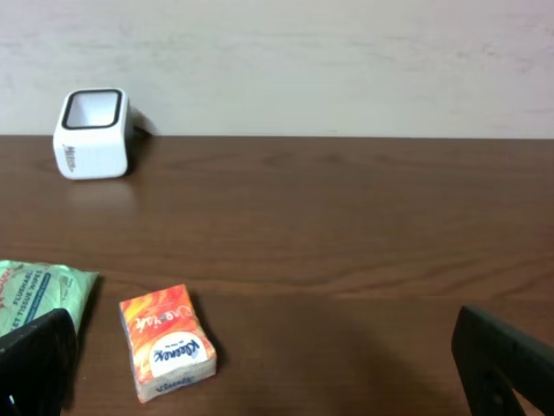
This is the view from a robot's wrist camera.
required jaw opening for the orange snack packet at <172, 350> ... 4.8cm
